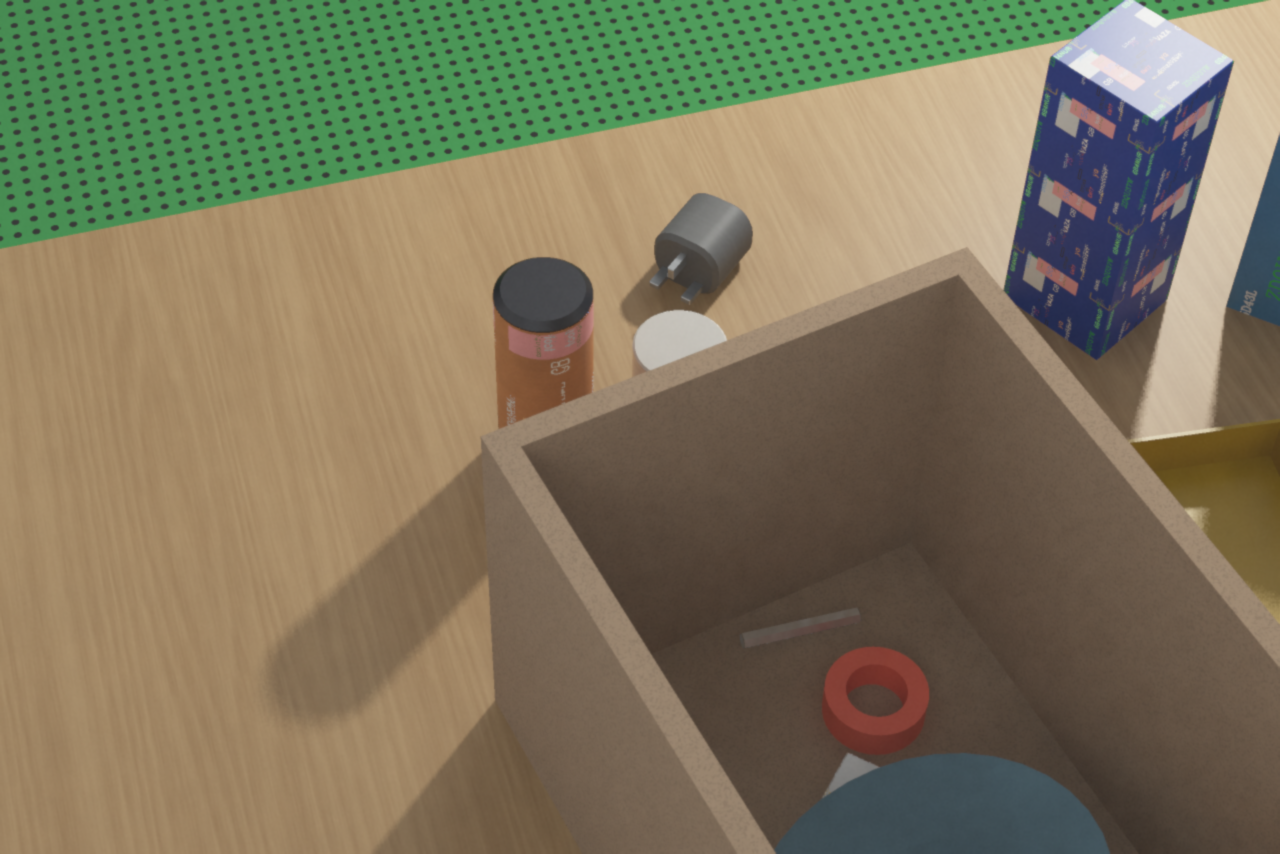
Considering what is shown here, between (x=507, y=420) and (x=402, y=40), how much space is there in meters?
1.234

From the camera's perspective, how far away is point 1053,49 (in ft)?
5.179

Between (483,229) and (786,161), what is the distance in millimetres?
197

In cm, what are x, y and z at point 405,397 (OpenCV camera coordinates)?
(-13.5, -1.7, 138.3)

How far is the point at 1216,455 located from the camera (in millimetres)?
1353

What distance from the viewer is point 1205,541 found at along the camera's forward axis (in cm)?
105.4

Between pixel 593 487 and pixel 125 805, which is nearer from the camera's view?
pixel 593 487

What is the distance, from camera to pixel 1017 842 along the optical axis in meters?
1.132

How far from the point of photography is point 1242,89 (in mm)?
1558

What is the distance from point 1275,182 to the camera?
4.435 feet

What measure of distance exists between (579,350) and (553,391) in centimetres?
2.9

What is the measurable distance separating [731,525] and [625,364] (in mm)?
211

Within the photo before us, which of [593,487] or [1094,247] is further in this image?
[1094,247]

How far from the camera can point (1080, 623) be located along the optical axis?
1167 mm

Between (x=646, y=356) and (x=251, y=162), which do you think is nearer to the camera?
(x=646, y=356)

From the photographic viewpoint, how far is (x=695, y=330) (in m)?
1.329

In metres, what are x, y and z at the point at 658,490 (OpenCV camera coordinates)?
(0.009, 0.031, 1.161)
